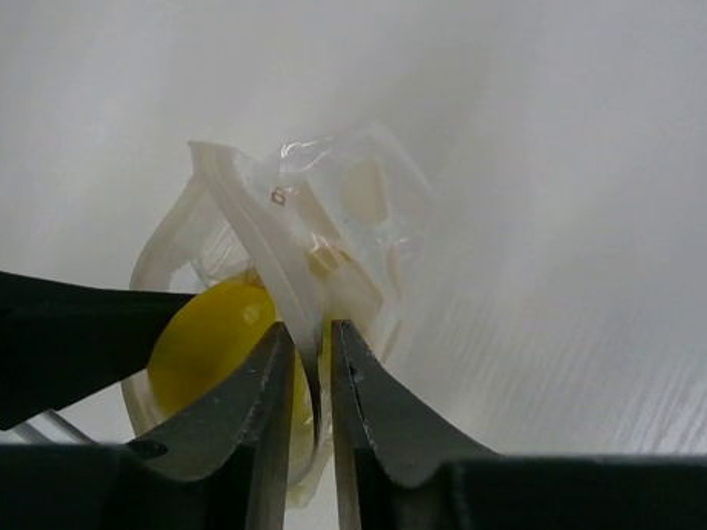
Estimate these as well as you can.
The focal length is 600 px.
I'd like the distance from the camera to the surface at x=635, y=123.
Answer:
0.287m
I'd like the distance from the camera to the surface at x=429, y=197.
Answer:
0.311m
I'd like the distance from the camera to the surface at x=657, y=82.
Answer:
0.287m
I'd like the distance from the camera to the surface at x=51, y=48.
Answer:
0.397m
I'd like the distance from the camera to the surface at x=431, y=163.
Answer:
0.313m
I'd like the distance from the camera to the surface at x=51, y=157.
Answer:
0.385m
